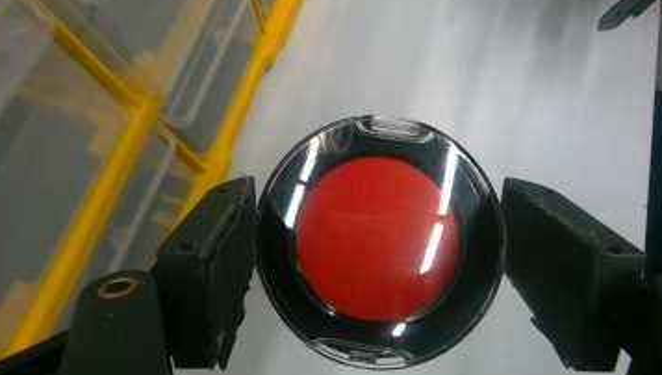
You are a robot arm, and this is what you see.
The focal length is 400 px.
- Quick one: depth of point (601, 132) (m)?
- 0.316 metres or so.
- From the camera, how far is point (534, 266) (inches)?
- 3.2 inches, roughly.
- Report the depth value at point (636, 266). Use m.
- That's 0.062 metres.
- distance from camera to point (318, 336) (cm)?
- It's roughly 8.5 centimetres from the lens.
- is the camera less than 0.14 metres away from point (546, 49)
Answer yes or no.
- No.
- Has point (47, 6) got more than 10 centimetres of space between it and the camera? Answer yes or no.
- Yes.
